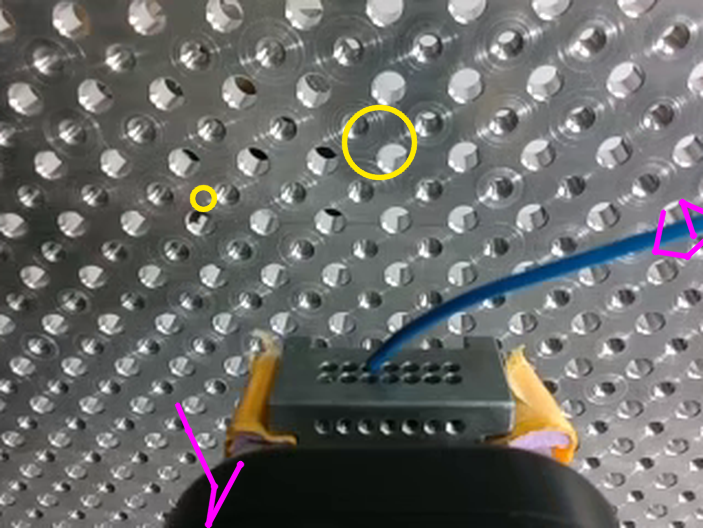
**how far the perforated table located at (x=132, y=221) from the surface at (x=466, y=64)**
That's roughly 111 millimetres.

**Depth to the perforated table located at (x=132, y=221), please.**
Close to 209 millimetres.

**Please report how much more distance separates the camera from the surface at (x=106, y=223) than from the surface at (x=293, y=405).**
By about 97 millimetres.

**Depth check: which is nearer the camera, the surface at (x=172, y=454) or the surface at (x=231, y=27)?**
Going with the surface at (x=231, y=27).

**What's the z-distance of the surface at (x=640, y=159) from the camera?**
Maybe 180 millimetres.

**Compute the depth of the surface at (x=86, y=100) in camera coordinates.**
Roughly 186 millimetres.

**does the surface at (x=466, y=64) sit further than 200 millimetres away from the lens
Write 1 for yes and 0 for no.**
0

